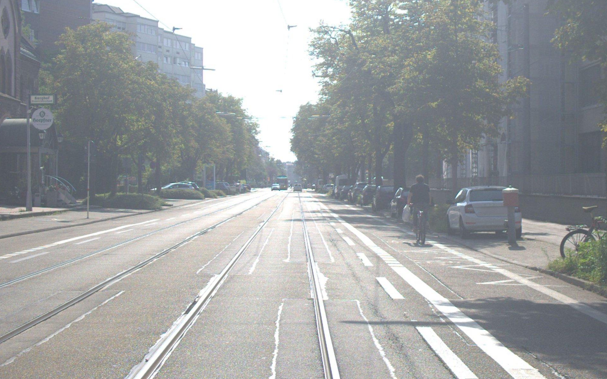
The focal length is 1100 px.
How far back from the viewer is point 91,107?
6304 centimetres

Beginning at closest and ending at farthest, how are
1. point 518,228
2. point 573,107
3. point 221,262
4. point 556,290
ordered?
point 556,290
point 221,262
point 518,228
point 573,107

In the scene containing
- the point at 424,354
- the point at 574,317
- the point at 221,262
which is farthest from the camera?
the point at 221,262

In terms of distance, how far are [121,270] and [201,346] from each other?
855 centimetres

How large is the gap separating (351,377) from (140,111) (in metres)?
53.7

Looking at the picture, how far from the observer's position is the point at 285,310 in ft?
42.4

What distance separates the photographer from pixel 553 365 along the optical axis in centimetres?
927

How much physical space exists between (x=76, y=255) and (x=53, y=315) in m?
9.24

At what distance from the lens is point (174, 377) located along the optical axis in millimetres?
8571

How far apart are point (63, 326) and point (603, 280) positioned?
858 cm

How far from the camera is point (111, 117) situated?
6163 centimetres

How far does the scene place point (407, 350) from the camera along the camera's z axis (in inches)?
395

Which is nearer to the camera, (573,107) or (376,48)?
(376,48)

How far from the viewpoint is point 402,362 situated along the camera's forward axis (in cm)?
928

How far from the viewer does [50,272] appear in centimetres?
1793

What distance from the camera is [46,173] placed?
55.3 m

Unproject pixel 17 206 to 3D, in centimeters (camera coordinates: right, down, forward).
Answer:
(-1245, 71, 4760)

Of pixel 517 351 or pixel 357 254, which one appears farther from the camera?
pixel 357 254

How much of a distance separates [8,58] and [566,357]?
1846 inches

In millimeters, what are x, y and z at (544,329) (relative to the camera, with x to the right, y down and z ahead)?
(2593, 1496, 11774)

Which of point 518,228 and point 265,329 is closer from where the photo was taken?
point 265,329

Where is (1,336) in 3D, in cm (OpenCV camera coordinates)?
(-291, 140, 1054)

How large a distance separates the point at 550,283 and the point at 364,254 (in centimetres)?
575
